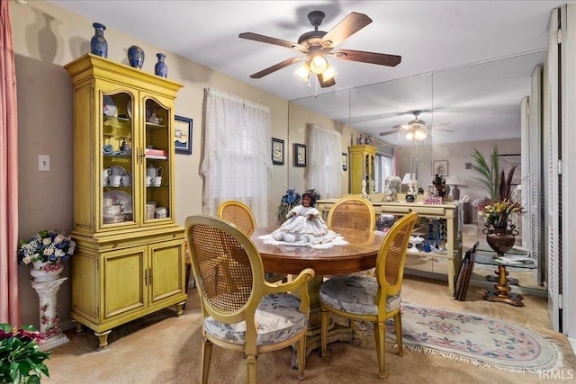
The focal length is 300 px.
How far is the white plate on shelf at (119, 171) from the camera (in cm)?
234.3
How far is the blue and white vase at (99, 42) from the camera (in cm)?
214.3
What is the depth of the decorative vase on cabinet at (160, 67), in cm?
256.2
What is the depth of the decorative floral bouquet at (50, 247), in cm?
201.8
